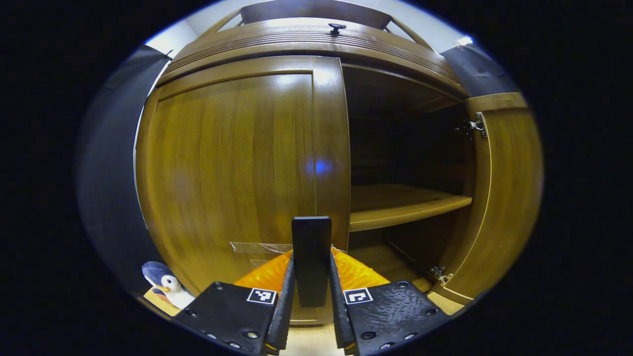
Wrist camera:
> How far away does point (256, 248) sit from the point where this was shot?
140 mm
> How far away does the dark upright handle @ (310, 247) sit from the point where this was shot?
115 mm
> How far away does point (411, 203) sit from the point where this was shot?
203 mm
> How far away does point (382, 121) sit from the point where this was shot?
464 mm
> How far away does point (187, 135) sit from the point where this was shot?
116 mm
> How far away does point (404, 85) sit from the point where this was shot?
177 mm
